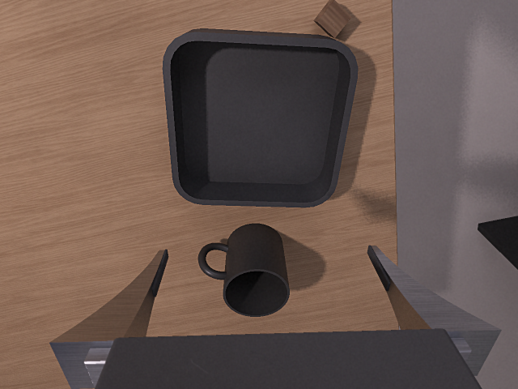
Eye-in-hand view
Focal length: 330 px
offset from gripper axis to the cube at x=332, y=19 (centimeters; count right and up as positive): [+7.0, +10.6]
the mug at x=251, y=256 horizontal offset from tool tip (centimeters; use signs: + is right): -0.9
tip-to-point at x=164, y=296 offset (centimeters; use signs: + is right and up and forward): [-14.6, -27.8, +23.7]
